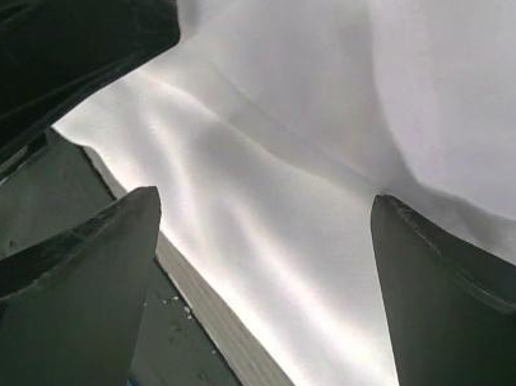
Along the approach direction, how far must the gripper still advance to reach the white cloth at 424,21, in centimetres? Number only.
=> 3.3
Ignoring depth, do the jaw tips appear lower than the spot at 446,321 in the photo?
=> no
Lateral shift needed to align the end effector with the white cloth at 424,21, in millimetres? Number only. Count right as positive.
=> 45
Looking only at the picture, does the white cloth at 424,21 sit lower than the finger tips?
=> no
